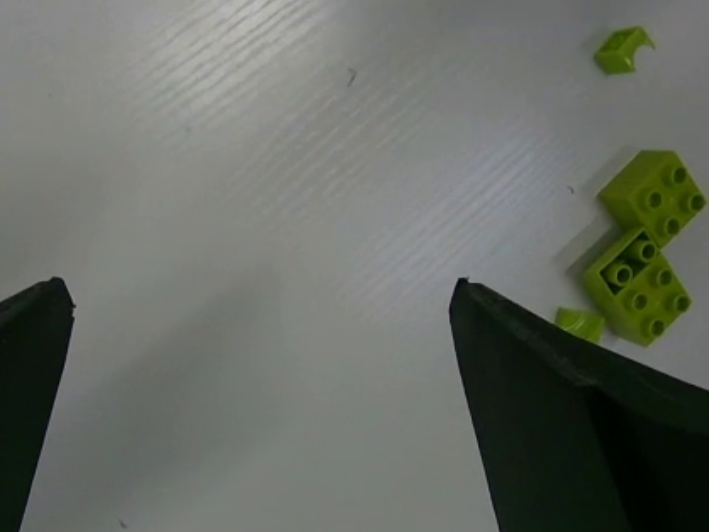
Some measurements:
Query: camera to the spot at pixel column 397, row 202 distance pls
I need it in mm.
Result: 282 mm.
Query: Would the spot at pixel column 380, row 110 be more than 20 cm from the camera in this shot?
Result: Yes.
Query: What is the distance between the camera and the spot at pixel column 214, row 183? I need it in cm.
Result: 25.4 cm.
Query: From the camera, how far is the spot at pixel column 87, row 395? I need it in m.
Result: 0.253 m.
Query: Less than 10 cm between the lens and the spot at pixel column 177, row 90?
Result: No.
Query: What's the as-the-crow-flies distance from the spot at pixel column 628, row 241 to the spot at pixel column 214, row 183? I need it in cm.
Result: 18.2 cm.
